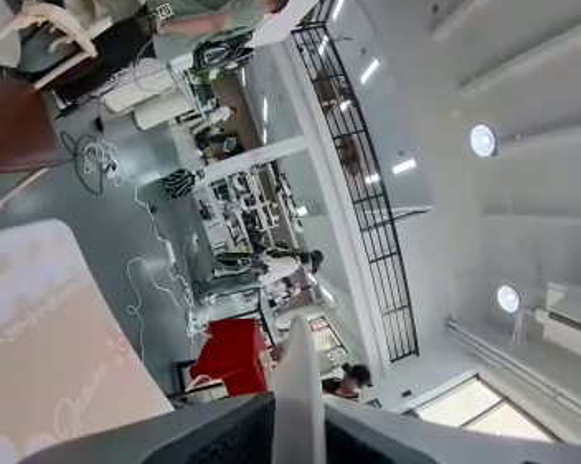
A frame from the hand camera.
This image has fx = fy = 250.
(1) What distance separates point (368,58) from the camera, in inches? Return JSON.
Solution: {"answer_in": 239.8}
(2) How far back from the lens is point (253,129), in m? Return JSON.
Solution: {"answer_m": 7.601}
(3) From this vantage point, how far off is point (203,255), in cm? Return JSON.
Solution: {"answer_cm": 378.5}
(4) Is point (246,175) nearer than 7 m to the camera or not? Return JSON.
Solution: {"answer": true}
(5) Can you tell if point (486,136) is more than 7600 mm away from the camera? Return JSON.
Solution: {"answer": false}
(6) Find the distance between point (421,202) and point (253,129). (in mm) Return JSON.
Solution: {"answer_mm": 5353}
